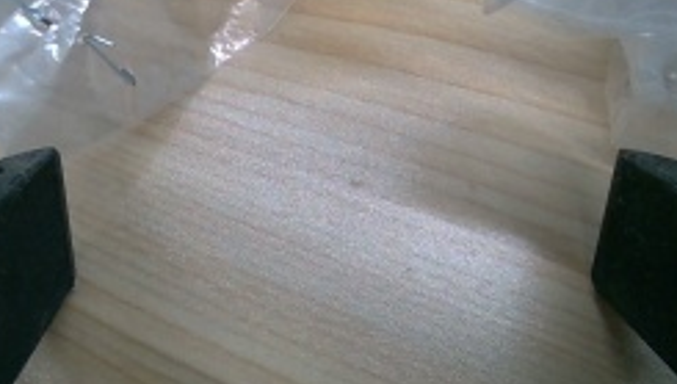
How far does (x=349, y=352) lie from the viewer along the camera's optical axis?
9.6 centimetres

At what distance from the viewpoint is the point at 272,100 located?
0.113 m

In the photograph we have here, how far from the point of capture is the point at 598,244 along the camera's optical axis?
10.1cm

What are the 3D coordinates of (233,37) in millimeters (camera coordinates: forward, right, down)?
(117, -21, -31)

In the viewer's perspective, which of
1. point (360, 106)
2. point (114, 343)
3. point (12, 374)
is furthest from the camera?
point (360, 106)

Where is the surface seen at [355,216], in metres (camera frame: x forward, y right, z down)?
(0.105, 0.003, 0.004)

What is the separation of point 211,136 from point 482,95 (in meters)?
0.052

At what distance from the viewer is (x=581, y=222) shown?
10.8cm

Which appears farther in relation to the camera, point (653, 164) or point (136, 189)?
point (136, 189)

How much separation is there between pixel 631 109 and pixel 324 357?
7.2cm

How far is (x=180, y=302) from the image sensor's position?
9.6 cm

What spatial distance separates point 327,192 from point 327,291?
18 mm

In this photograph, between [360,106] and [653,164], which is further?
[360,106]

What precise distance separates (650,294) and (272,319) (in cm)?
5.4

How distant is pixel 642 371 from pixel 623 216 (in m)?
0.029

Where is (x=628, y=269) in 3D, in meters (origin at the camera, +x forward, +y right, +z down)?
(0.086, 0.039, 0.010)

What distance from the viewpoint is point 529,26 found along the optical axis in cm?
12.4

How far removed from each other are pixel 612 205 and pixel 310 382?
51mm

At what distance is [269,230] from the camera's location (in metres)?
0.102

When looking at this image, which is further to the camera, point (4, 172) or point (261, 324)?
point (261, 324)

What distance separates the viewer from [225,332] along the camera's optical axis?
0.313 feet

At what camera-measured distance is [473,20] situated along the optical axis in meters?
0.124

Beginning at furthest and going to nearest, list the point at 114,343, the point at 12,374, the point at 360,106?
the point at 360,106, the point at 114,343, the point at 12,374
